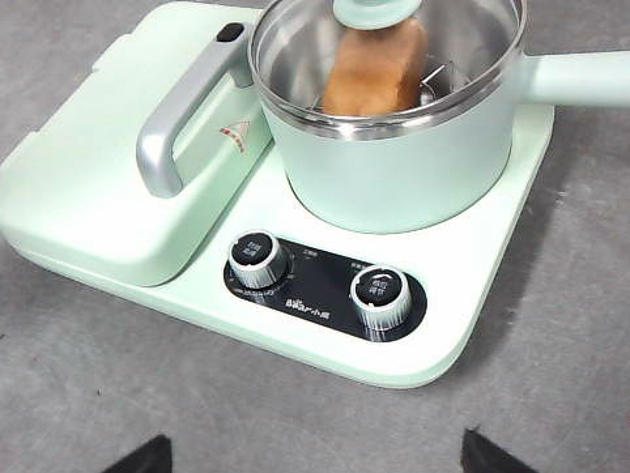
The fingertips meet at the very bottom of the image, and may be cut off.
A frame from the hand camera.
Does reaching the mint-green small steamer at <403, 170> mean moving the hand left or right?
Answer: right
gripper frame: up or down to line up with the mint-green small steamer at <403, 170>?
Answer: up
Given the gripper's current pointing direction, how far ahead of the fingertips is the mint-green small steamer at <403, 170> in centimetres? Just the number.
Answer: 23.0
